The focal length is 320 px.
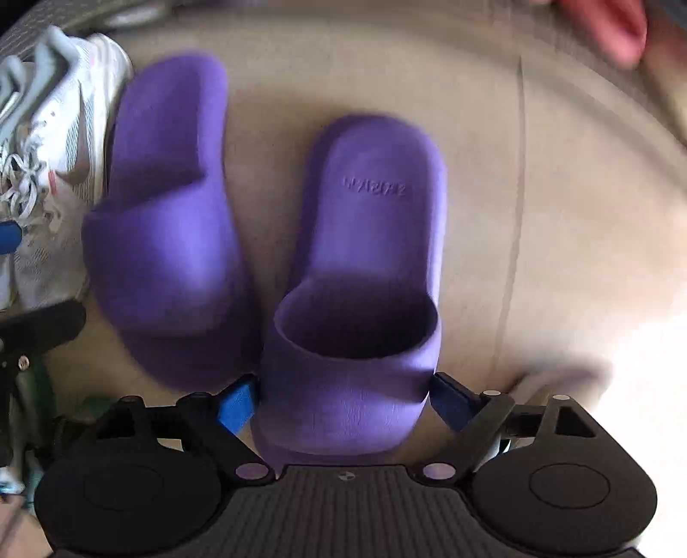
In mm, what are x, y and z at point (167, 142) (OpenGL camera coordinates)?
(-105, 90, -149)

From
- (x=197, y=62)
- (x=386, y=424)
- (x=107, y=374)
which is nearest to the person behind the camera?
(x=386, y=424)

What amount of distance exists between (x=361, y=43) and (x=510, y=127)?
0.123 m

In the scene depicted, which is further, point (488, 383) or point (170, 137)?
point (488, 383)

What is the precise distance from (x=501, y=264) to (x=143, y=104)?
259 millimetres

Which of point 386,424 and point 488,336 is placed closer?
point 386,424

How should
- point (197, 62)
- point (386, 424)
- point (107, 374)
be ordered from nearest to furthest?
point (386, 424)
point (197, 62)
point (107, 374)

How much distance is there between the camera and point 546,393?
0.587ft

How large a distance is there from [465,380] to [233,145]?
21.5 centimetres

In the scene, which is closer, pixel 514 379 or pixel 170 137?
pixel 170 137

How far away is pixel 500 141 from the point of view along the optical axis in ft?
0.613

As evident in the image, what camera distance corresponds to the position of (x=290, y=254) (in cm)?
18.6

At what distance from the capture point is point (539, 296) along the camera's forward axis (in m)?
0.200

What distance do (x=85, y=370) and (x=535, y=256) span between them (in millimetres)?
346

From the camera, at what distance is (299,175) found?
0.181 m

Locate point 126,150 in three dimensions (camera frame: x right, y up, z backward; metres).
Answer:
(-0.136, 0.091, -0.147)

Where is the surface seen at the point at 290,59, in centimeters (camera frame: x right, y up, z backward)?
(-3.9, 16.4, -17.2)

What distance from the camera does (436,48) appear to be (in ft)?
0.578

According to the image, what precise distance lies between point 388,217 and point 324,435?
115 mm

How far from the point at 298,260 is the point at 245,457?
0.127m

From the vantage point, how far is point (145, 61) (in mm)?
162

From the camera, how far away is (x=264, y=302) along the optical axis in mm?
188

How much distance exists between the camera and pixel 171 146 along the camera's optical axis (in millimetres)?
149
